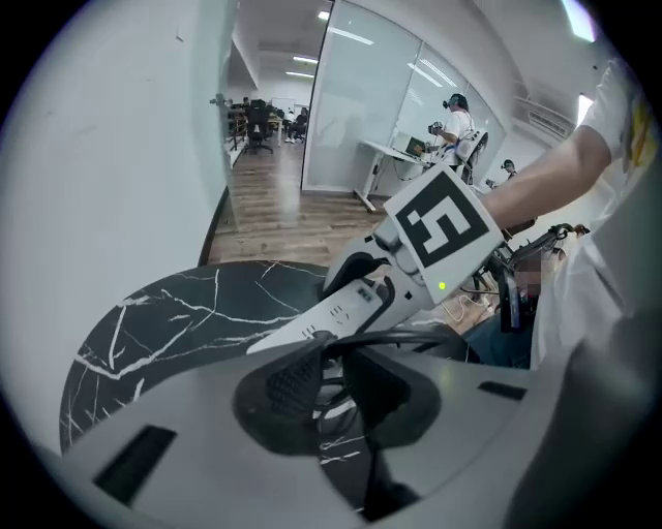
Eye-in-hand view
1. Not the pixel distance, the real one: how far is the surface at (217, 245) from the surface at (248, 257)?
32.5 centimeters
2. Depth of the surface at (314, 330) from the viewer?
16.9 centimeters
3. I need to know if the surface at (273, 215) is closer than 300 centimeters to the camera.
yes
